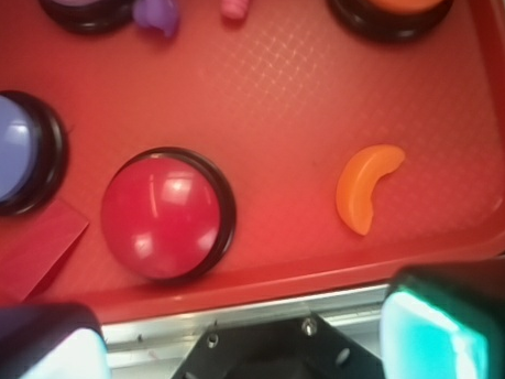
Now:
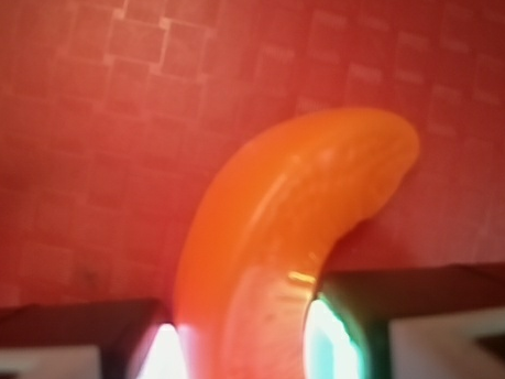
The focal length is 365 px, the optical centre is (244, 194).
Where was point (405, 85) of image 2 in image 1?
[415, 151]
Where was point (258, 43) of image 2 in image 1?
[379, 125]
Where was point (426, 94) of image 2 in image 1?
[420, 155]
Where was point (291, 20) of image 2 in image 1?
[390, 122]
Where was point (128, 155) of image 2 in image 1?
[335, 141]
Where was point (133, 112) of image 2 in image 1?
[340, 131]
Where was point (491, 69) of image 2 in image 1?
[444, 156]
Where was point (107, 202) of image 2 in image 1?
[325, 150]
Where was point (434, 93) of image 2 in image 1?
[422, 156]
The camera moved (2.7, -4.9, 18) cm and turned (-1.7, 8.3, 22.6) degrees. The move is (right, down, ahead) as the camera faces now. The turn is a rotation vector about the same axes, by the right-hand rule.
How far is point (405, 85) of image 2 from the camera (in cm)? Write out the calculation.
Same point in image 1: (415, 151)
Lens distortion: small
Without the rotation = (415, 151) rotated by (1.7, -8.3, -22.6) degrees = (327, 93)
Disparity in x = 327 - 405 = -78 px
Pixels from centre = 327 - 244 = 83 px
Depth = (focal length * move right - pixels from centre * move ahead) / disparity = (365 * 2.7 - 83 * 18) / (-78) = (985.5 - 1494) / (-78) = -508.5 / (-78) = 6.5 cm
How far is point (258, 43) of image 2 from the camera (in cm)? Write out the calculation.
Same point in image 1: (379, 125)
Lens distortion: small
Without the rotation = (379, 125) rotated by (1.7, -8.3, -22.6) degrees = (286, 81)
Disparity in y = 81 - 43 = 38 px
Pixels from centre = 81 - 194 = -113 px
Depth = (focal length * move down - pixels from centre * move ahead) / disparity = (365 * (-4.9) - (-113) * 18) / 38 = (-1788.5 - (-2034)) / 38 = 245.5 / 38 = 6.5 cm
